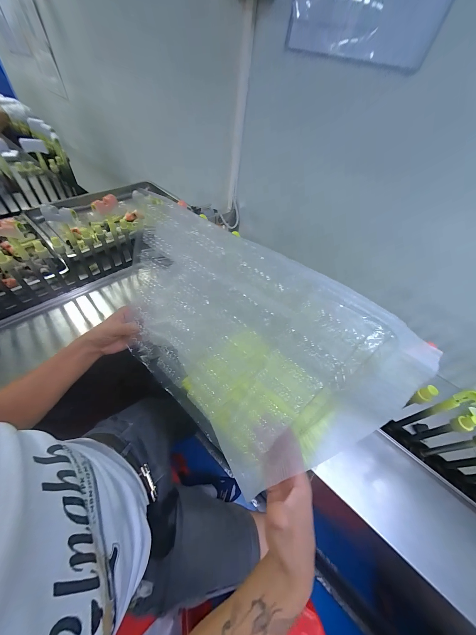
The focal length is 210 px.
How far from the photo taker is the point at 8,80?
1.423 meters

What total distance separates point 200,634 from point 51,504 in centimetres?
23.8

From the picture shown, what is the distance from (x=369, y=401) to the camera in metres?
0.232

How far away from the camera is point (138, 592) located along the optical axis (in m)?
0.397

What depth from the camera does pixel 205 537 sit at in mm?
479

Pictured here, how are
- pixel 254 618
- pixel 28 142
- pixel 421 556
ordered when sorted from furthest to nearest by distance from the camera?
pixel 28 142
pixel 421 556
pixel 254 618

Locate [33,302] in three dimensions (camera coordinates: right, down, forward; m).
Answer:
(-0.599, -0.045, 0.621)

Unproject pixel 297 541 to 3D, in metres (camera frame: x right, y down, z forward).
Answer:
(0.066, 0.250, 0.237)

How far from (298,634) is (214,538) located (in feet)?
0.945

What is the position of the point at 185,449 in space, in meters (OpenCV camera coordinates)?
(-0.289, 0.729, 1.169)

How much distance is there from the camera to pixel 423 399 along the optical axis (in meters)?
0.421

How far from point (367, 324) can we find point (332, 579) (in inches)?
53.68

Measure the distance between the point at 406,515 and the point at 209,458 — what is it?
3.113 ft

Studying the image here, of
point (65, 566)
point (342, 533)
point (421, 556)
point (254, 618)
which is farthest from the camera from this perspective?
point (342, 533)

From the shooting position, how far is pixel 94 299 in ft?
2.350

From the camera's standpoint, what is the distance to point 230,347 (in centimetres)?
27.6

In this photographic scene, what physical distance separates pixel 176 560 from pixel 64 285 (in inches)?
30.79

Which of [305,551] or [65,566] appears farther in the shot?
[305,551]

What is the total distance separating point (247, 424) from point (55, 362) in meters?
0.377

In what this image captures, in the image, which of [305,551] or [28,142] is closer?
[305,551]

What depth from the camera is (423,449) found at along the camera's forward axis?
51.1 centimetres

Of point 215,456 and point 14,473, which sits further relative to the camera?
point 215,456

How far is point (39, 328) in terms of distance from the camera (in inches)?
24.11
